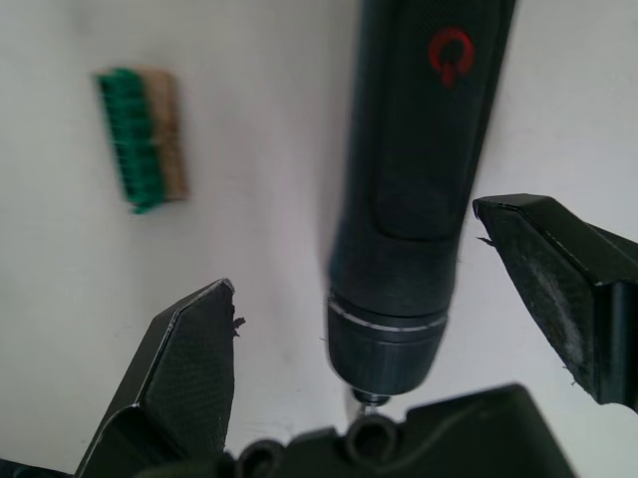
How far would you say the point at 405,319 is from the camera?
0.105 meters

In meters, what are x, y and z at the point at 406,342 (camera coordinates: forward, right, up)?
(0.108, 0.023, -0.029)

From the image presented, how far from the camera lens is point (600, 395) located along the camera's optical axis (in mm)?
68

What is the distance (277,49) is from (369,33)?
0.116 feet

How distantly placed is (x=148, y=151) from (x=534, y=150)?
0.118m

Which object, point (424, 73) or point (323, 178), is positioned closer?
point (424, 73)

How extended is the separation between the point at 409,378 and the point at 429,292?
0.029 metres

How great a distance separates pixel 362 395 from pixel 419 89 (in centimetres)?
9.1

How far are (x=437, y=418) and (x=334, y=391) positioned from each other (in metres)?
0.102

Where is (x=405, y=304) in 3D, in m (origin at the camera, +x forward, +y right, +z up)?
(0.105, 0.022, -0.018)

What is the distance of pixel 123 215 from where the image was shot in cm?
14.8

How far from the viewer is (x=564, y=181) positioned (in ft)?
0.354

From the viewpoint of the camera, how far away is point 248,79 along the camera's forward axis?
4.67 inches

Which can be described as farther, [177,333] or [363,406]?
[363,406]

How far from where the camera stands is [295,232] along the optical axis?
0.134 m

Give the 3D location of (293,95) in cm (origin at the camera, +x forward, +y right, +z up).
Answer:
(11.7, -0.8, 4.2)

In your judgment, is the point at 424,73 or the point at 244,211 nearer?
the point at 424,73

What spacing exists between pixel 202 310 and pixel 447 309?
0.214 feet

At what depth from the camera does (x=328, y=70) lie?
0.112 meters

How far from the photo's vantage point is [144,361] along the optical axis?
0.071 metres

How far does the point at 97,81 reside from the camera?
4.78 inches
